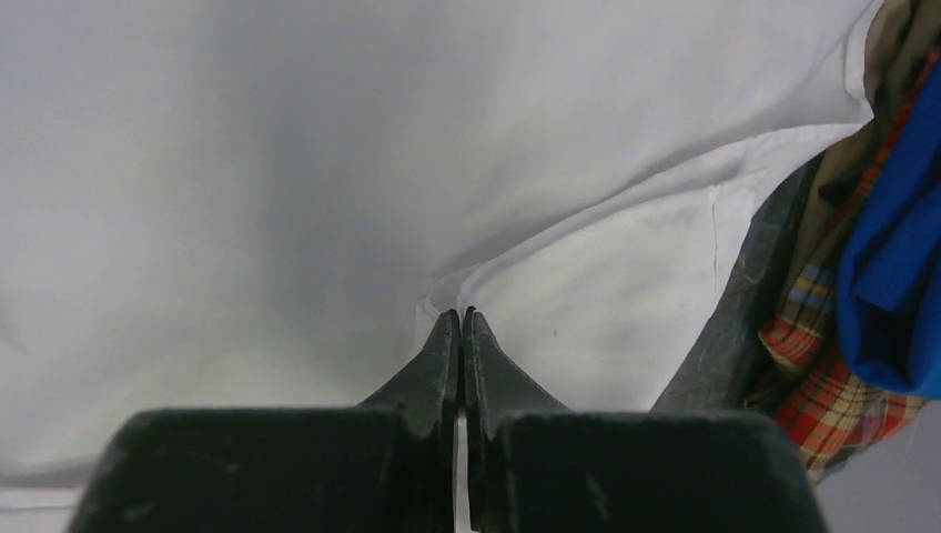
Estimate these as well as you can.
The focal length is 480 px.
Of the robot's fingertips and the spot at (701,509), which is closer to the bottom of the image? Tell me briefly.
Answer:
The spot at (701,509) is closer to the bottom edge than the robot's fingertips.
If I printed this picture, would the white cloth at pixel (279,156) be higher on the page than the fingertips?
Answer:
Yes.
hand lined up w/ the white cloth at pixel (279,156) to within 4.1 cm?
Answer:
no
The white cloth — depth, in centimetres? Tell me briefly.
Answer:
12.5 cm or so.
